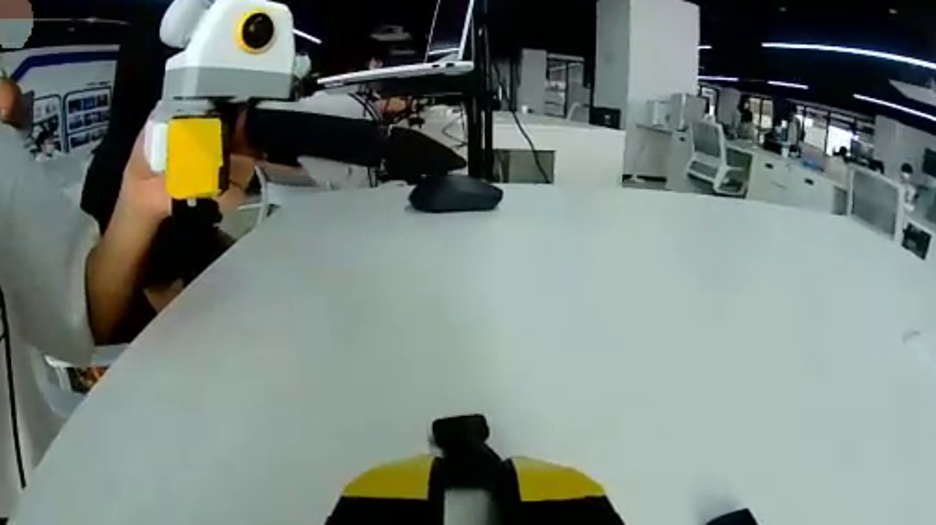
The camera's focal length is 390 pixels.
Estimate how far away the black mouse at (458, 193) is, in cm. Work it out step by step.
Real size ≈ 10.1 cm
Edges: (411, 193), (502, 193)
Size in the image = 502 − 411 = 91 px
Depth = focal length × real size ÷ size in the image = 390 × 10.1 ÷ 91 = 43.3 cm
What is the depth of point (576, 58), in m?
4.62
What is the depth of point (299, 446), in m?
0.13
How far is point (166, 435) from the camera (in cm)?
12.5
